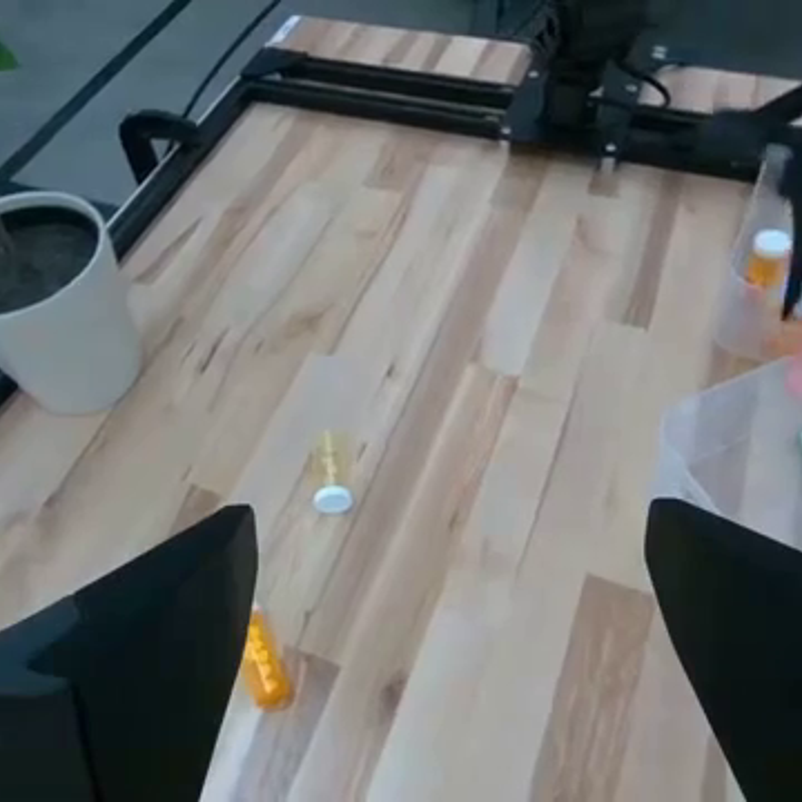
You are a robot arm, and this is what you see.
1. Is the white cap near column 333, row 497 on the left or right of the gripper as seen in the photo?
Left
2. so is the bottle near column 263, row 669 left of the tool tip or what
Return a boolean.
True
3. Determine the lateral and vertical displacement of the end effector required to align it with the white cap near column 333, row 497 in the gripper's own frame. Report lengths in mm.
46 mm left, then 182 mm down
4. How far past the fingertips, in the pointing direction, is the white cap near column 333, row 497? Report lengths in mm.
Approximately 370 mm
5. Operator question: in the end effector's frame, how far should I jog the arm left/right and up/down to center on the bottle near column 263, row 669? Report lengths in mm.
86 mm left, then 258 mm down
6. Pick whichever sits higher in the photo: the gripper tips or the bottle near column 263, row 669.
The gripper tips
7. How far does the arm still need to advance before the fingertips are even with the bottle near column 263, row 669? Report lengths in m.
Approximately 0.278 m
